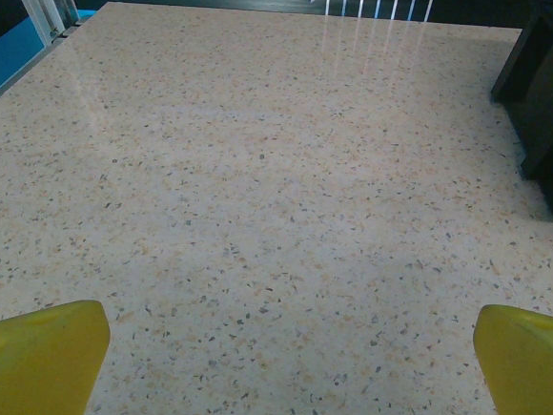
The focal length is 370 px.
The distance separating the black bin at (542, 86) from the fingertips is 25.0 cm.
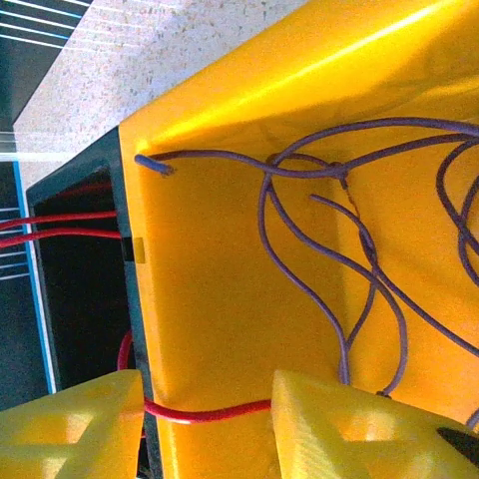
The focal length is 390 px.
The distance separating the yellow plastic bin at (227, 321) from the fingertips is 2.2 cm.
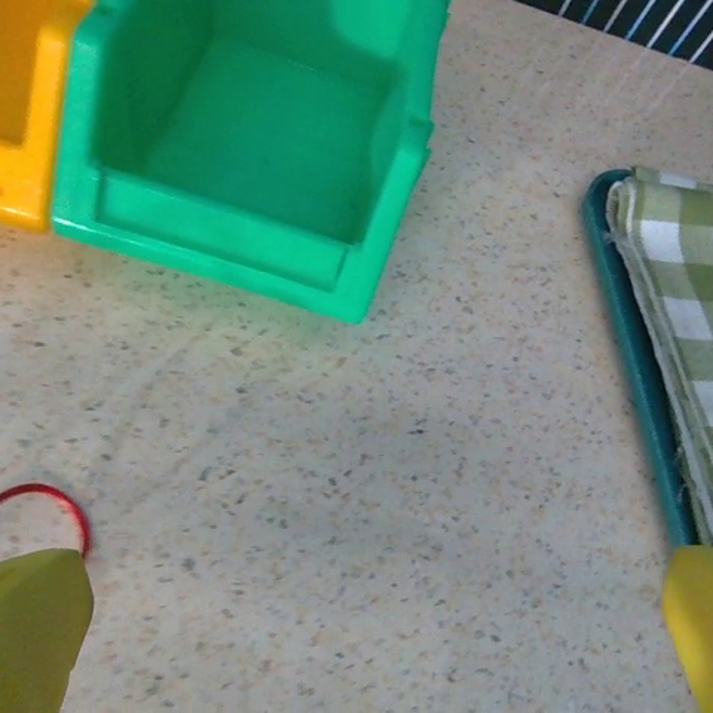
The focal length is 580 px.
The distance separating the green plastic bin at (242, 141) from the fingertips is 24.9 cm.
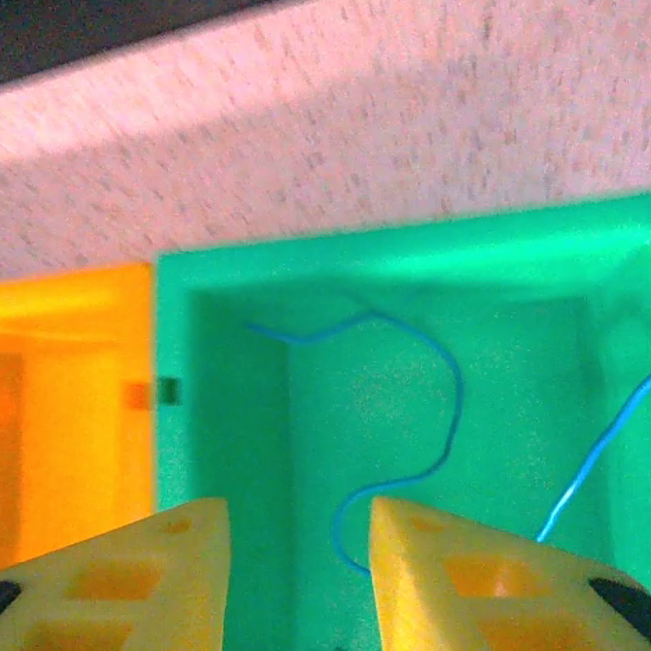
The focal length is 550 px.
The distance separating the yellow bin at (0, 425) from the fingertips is 17.5 cm.
